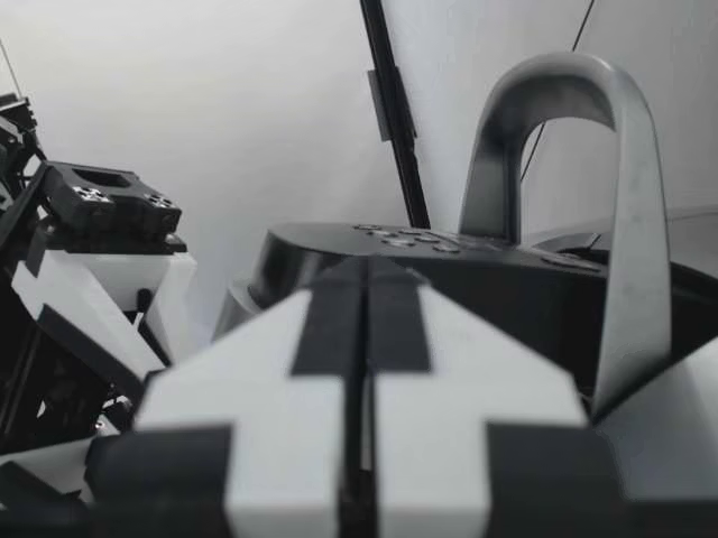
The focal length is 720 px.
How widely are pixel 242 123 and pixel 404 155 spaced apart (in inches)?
8.42

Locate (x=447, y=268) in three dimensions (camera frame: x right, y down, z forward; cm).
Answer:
(2.6, -0.3, 20.0)

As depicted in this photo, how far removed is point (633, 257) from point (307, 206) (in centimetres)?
73.8

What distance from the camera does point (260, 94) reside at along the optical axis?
2.919 feet

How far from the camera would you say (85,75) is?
0.890m

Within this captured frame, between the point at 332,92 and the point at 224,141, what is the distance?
0.150 metres

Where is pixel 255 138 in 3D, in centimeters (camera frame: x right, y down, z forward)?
(-12.7, -17.9, 90.4)

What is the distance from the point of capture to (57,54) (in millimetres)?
885

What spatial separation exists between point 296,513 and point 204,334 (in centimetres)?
93.6

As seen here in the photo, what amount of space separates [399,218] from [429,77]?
195mm

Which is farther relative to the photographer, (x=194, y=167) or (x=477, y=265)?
(x=194, y=167)

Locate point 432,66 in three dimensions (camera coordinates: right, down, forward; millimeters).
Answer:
(83, -233, 779)

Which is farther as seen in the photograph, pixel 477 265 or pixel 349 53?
pixel 349 53

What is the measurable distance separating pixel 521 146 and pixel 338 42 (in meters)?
0.637

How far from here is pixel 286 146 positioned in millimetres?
904

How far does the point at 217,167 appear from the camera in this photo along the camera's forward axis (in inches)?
36.06

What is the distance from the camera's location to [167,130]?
2.974ft

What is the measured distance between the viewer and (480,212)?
0.295 metres

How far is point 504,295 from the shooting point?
0.677 ft

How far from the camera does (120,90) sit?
89.4cm
